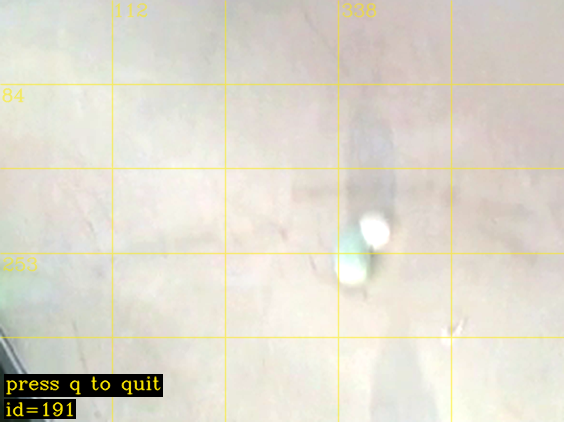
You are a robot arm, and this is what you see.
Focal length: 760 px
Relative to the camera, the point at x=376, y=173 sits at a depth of 0.290 m.
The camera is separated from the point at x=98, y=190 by 0.406 m.
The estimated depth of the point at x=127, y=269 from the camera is 0.375 m.
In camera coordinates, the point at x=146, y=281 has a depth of 0.364 m.
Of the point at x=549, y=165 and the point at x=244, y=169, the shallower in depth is the point at x=549, y=165.
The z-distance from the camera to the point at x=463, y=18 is 0.281 m.
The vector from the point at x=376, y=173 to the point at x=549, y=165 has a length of 0.069 m.
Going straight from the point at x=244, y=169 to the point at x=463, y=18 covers 0.116 m.
